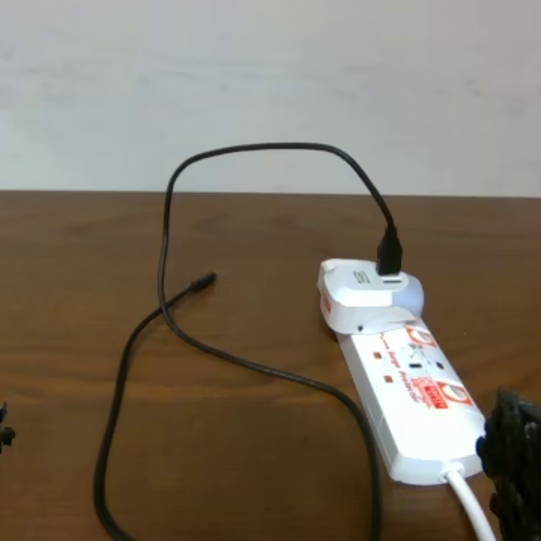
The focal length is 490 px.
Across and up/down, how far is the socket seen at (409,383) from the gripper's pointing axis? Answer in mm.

You'd move 109 mm to the right and 119 mm down.

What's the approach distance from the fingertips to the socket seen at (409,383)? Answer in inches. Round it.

7 in more.

